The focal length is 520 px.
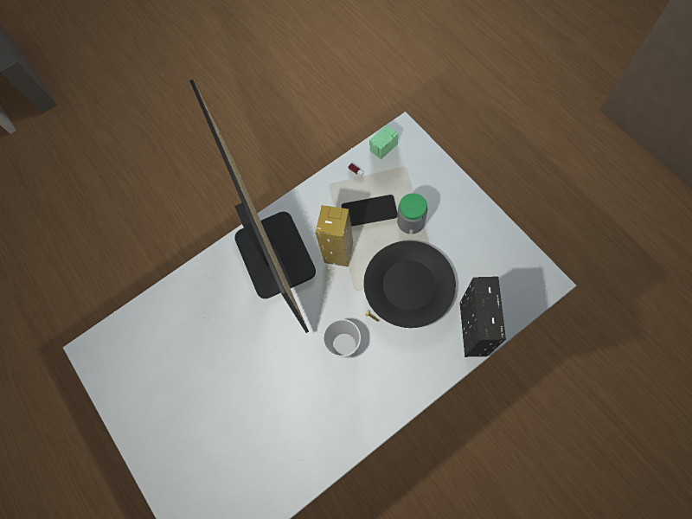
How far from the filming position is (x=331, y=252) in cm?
132.0

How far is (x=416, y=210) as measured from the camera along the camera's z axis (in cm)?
133.4

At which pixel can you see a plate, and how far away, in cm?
(409, 284), 137.3 cm

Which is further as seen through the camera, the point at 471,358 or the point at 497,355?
the point at 497,355

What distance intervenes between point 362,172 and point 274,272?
0.627 meters

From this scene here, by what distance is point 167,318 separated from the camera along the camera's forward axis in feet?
4.554

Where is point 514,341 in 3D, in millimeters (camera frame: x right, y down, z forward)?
(662, 322, 2046)

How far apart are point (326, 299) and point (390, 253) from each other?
21.2cm

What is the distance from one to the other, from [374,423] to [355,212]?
22.19 inches

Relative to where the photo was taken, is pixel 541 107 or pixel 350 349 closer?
pixel 350 349

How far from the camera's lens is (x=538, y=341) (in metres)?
2.040

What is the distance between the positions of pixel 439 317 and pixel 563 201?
1221 mm

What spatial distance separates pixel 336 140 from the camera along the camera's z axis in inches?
95.15

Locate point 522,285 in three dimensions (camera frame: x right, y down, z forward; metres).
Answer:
(0.462, 0.067, 1.359)

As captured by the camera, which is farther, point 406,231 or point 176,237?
point 176,237

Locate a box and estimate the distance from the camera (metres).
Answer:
[482, 317], 1.122 metres

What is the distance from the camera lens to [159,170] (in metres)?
2.421

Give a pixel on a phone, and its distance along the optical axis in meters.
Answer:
[371, 209], 1.451 meters

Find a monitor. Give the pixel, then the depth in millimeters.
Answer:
[277,233], 1443 millimeters

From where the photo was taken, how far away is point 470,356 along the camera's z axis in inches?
51.19

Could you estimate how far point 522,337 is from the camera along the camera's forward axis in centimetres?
204.9
